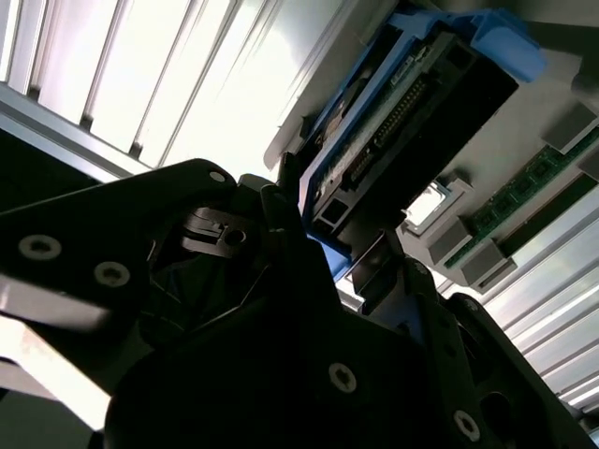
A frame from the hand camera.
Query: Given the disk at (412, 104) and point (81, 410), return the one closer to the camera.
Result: Point (81, 410).
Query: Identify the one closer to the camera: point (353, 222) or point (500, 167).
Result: Point (353, 222).
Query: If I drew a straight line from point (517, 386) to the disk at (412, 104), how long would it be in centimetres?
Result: Around 8.0cm.
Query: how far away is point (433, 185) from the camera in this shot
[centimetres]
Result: Around 26.1cm.
